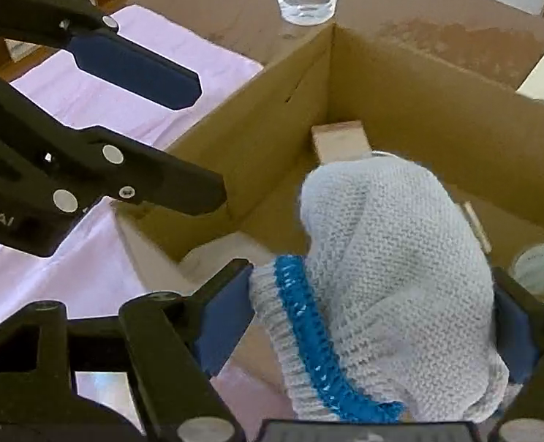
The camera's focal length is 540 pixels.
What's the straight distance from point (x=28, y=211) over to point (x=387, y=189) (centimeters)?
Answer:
8.6 cm.
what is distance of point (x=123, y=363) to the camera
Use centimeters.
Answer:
9.1 cm.
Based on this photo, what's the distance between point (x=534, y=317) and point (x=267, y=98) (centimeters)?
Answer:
28.1 cm.
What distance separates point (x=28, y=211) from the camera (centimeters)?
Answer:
12.2 cm.
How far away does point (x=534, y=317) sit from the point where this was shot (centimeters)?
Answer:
9.5 cm.
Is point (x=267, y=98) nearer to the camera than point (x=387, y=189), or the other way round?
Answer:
Point (x=387, y=189).
